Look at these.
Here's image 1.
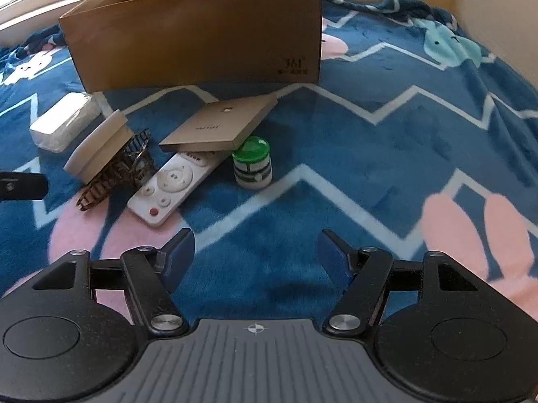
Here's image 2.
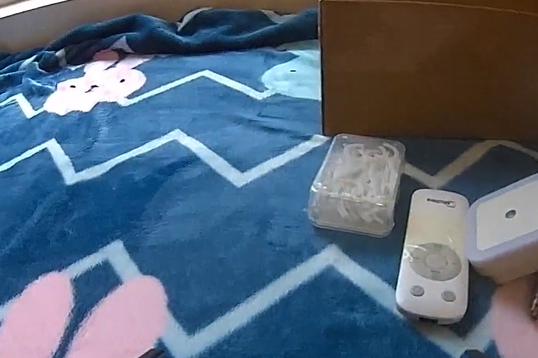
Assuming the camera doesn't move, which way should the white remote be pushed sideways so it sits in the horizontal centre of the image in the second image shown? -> left
